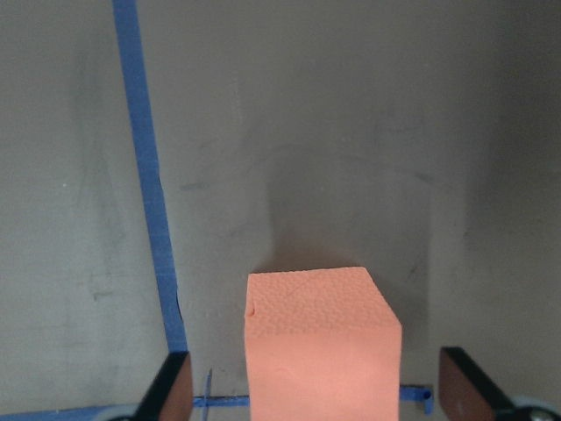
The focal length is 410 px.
orange block visible?
Answer: yes
Please compare the spot at 93,234 and the spot at 475,382 and say which is nearer to the camera. Tell me briefly.
Answer: That would be the spot at 475,382.
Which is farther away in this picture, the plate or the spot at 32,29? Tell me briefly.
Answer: I can't find the plate in this picture.
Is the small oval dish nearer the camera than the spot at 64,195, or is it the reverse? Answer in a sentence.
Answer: I don't see the small oval dish anywhere in the frame.
